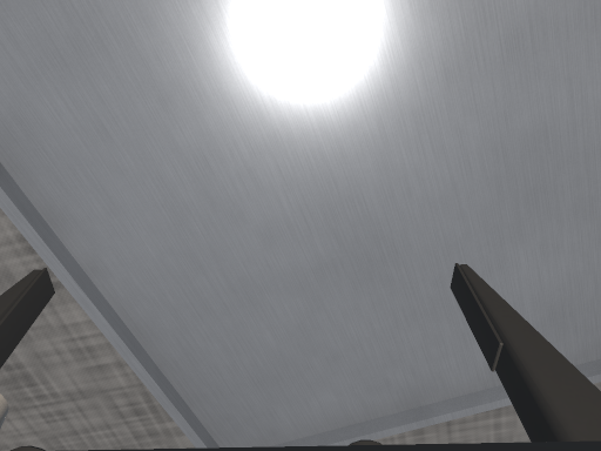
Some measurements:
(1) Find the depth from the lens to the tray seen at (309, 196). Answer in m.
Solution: 0.205 m.
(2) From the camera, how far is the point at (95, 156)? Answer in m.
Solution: 0.193 m.
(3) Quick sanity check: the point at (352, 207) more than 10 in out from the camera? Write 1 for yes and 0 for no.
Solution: 0
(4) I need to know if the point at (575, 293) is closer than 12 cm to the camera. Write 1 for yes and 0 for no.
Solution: 0
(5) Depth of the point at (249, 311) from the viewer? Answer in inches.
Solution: 9.3 in.
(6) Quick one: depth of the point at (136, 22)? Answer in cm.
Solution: 16.8 cm.
